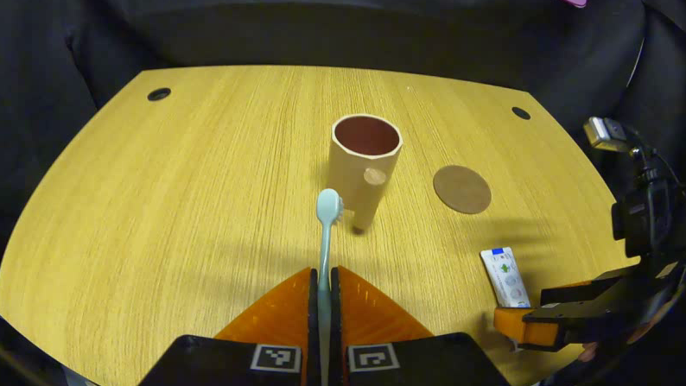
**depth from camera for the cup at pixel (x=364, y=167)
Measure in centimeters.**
25.5 cm.

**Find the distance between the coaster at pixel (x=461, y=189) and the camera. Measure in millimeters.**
345 mm.

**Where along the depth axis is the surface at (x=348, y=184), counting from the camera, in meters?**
0.279 m.

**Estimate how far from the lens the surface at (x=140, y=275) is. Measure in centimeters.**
22.1 cm.

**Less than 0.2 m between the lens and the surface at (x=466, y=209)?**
No.

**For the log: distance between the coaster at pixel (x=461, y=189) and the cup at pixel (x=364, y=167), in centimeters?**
16.7 cm.

